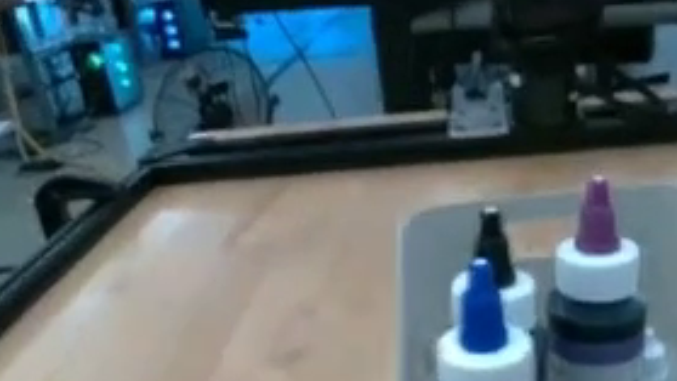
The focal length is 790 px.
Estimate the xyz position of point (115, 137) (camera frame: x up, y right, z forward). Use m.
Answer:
(0.272, -1.186, 4.248)

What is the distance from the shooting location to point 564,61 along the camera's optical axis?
27.10 inches

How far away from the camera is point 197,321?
1.565ft

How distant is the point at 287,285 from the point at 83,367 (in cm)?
13.7

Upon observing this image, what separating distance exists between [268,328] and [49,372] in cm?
12.8

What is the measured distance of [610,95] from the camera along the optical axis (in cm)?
71.1

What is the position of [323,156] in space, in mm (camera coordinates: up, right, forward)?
(29, -13, 723)

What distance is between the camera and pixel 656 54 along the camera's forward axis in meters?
0.91

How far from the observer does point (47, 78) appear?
443.4 centimetres

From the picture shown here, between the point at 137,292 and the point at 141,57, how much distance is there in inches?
172.93

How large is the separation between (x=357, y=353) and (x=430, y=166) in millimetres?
306

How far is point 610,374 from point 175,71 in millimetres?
3571

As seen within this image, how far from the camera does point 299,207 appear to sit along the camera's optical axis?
64.6cm

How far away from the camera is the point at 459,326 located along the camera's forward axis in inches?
8.72

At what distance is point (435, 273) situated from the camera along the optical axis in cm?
37.3

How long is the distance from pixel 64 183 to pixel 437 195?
32.5cm

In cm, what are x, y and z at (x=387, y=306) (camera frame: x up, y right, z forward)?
(-7.0, 2.9, 46.3)

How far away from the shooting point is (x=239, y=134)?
857 mm
